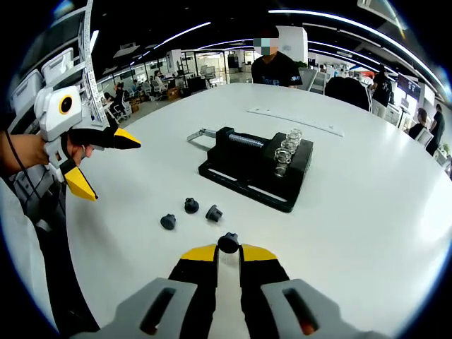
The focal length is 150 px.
depth at the small dark rubber stopper located at (x=228, y=243): 11.4cm
the small dark rubber stopper located at (x=228, y=243) - width: 1.7cm
distance camera to the small black rubber stopper located at (x=192, y=206): 17.8cm
